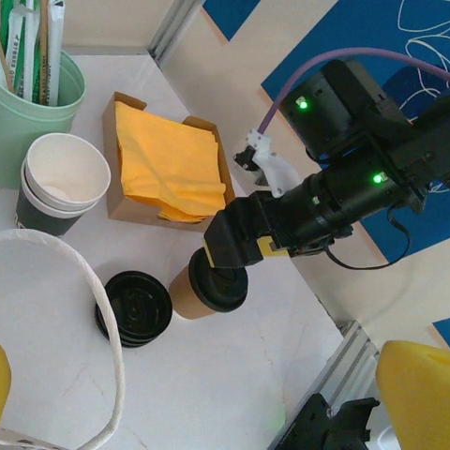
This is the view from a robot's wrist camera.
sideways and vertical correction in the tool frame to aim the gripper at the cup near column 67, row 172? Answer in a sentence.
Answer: Move 14.0 cm to the left and 5.8 cm down.
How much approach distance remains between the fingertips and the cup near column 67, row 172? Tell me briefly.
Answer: 33.8 cm ahead.
